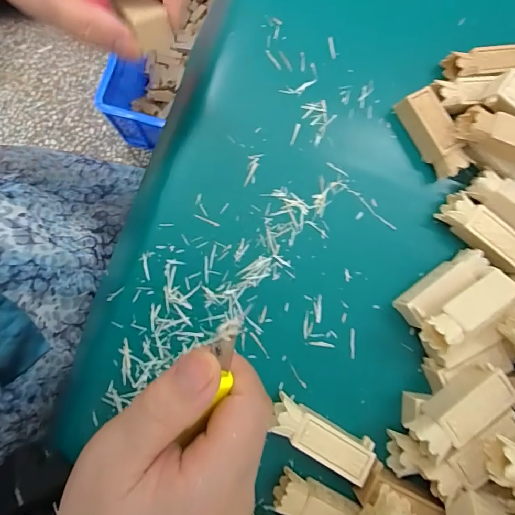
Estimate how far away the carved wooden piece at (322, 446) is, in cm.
23.9
